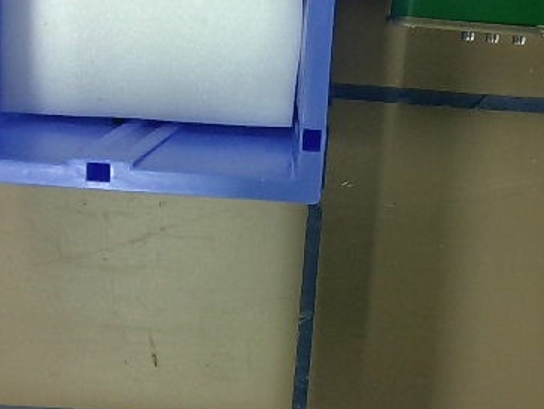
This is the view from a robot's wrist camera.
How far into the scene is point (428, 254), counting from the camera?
18.3 inches.

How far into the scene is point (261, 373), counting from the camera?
19.4 inches.

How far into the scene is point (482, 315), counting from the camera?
18.7 inches.

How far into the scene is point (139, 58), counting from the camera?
16.1 inches.

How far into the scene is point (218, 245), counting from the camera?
18.6 inches.

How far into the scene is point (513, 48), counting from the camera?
16.9 inches.

